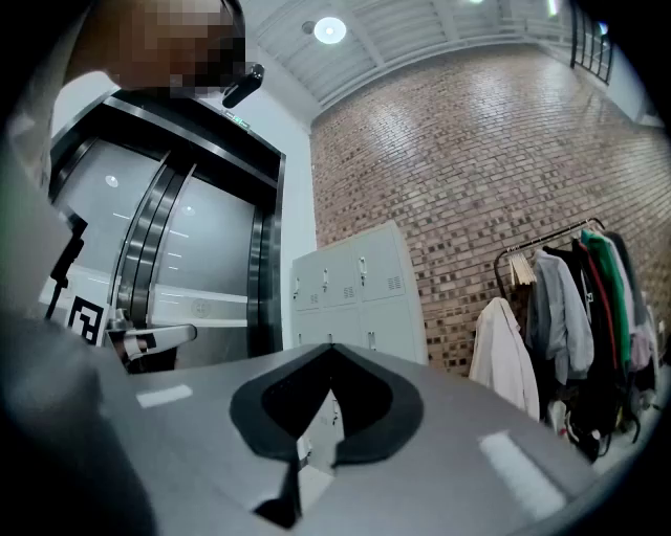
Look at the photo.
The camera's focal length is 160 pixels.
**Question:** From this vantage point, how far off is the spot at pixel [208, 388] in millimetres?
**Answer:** approx. 42mm

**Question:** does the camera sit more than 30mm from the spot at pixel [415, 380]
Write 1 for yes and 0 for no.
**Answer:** 1

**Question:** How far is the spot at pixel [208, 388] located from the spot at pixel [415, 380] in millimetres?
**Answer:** approx. 87mm

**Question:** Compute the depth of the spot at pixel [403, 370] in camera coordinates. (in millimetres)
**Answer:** approx. 68mm

